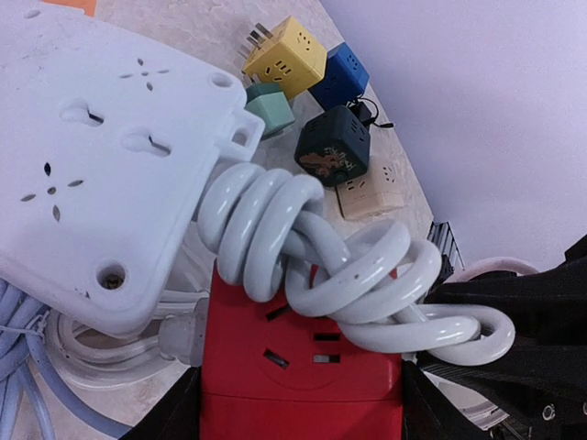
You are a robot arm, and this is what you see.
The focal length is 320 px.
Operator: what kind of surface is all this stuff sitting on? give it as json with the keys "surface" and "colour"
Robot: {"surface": "flat tabletop", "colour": "pale, greyish"}
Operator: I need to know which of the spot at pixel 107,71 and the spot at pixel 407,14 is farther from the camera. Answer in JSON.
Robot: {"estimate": "spot at pixel 407,14"}
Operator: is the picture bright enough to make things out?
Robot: yes, fairly well lit
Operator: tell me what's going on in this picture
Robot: a black gripper is around a red cube with socket slots and a coiled white cord, next to a white power strip and several other coloured socket cubes.
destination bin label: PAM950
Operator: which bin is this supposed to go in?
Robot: it should go in bin PAM950.
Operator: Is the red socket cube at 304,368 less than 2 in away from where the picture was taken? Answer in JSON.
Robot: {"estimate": false}
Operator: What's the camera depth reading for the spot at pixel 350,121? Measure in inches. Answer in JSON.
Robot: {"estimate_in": 12.2}
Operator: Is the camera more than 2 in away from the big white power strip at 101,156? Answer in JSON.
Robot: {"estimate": true}
